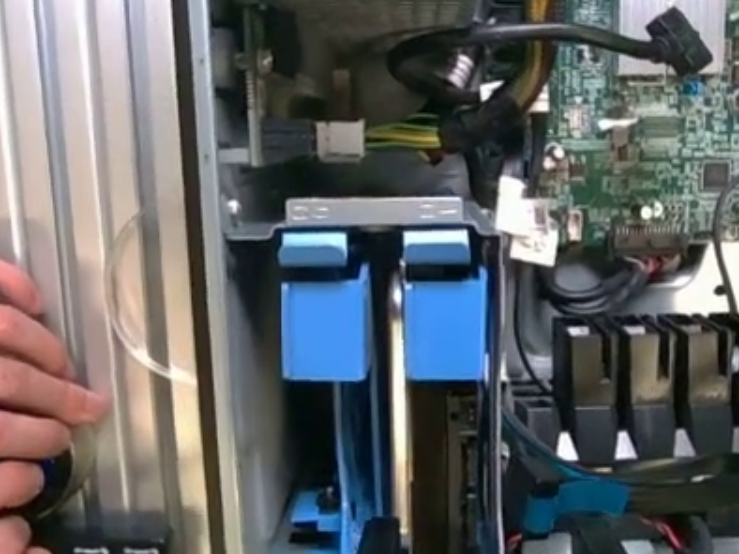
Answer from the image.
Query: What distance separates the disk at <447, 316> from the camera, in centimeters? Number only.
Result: 19.0
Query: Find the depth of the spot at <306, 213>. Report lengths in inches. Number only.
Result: 7.4
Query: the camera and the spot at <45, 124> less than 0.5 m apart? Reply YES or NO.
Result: YES
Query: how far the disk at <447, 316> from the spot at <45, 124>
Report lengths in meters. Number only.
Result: 0.250
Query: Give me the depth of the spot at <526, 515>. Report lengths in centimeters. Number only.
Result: 15.6
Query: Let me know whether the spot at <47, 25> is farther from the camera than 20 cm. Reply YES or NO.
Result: YES
